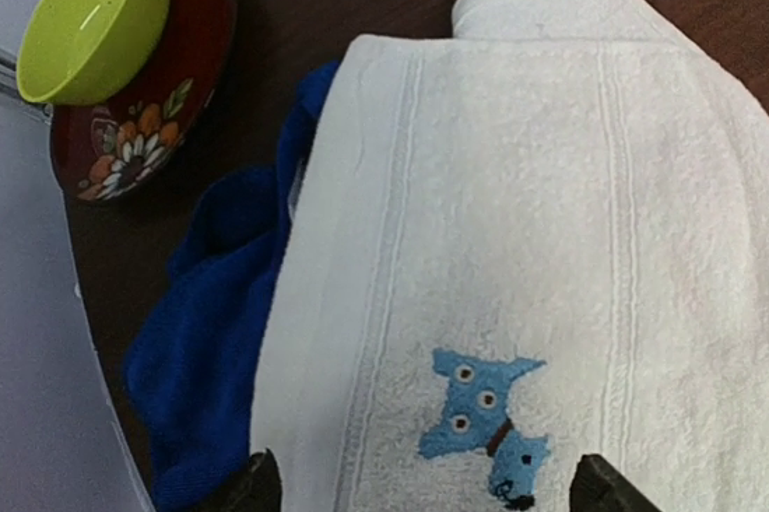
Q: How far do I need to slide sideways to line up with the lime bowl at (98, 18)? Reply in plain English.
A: Should be 20.8 cm left.
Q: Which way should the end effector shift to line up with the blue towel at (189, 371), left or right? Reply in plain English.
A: Going by the photo, left.
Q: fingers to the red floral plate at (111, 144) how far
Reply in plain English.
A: Distance is 24.9 cm.
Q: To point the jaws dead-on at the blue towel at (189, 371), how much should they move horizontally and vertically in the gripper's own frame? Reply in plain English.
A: Move the gripper 8.8 cm left and 2.2 cm down.
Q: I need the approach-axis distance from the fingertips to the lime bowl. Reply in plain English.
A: 20.1 cm in the pointing direction.
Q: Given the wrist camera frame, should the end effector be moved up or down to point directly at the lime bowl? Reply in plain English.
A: Up, in the image.
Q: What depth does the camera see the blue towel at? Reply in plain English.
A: Its depth is about 15.6 cm.
